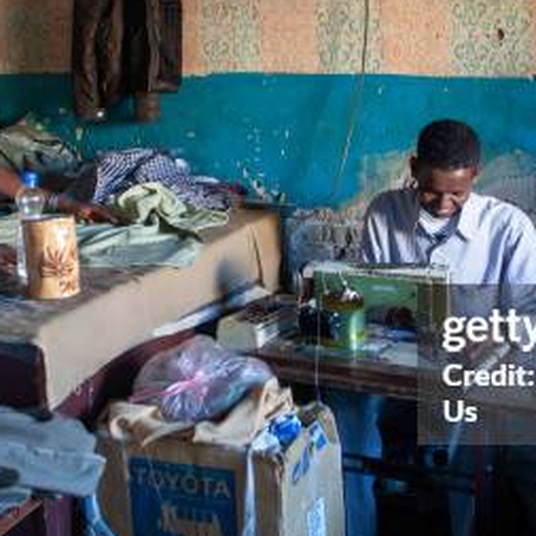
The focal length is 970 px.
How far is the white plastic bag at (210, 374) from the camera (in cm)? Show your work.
Endpoints: (135, 378), (272, 378)
True span ≈ 32.8 cm
Span in pixels = 272 - 135 = 137 px
Distance from the camera = focal length × true span / span in pixels = 970 × 32.8 / 137 = 232.2 cm
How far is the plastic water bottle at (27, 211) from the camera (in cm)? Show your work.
Endpoints: (26, 170), (25, 283)
True span ≈ 31.1 cm
Span in pixels = √((26 - 25)² + (283 - 170)²) = 113 px
Distance from the camera = focal length × true span / span in pixels = 970 × 31.1 / 113 = 267.0 cm
